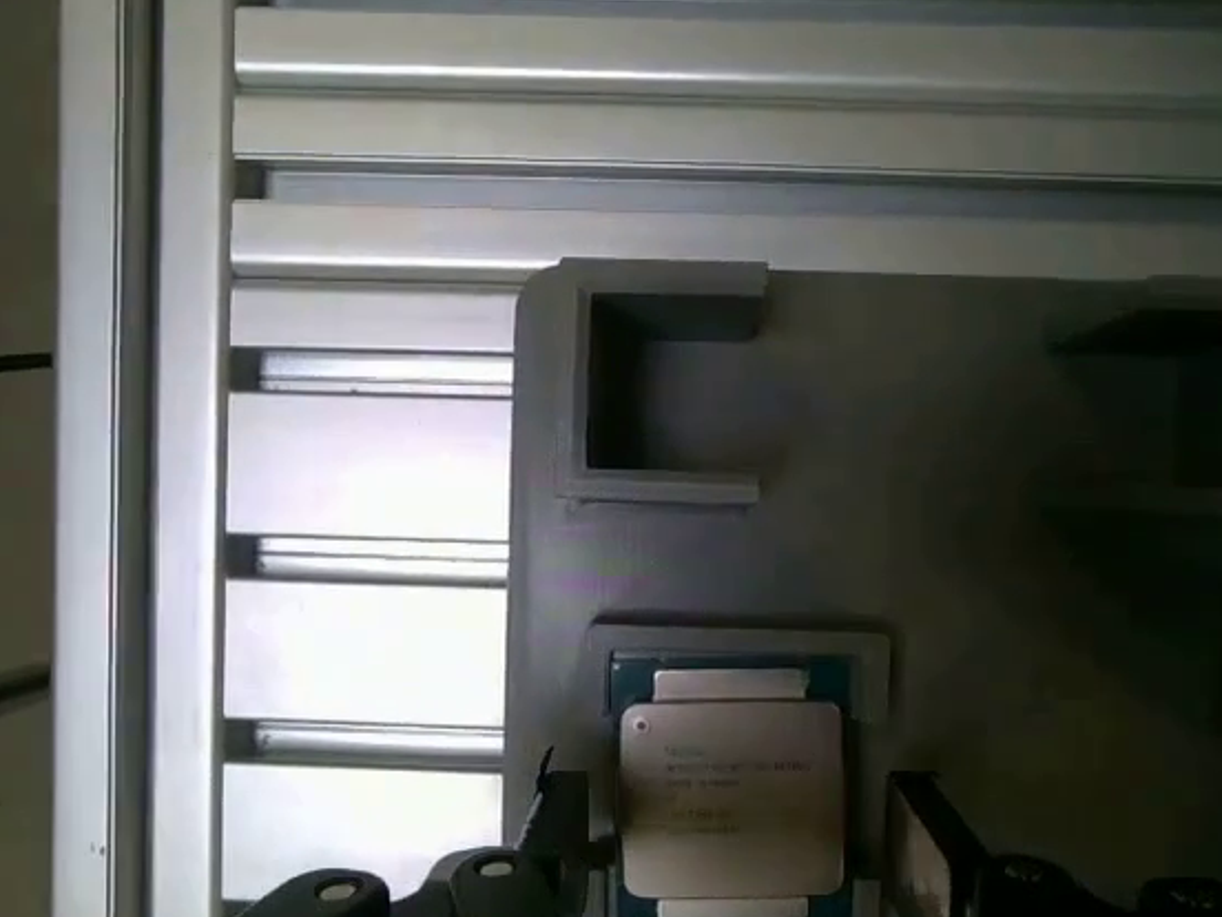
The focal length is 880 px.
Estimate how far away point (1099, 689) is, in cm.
17.7
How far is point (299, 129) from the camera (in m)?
0.182
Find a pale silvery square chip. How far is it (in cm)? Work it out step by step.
Position in the image: (729, 787)
Edge pixels: (620, 799), (842, 799)
Size in pixels = 842 − 620 = 222 px
Real size ≈ 4.1 cm
Depth = focal length × real size ÷ size in pixels = 880 × 4.1 ÷ 222 = 16.3 cm
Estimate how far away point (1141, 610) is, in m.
0.176
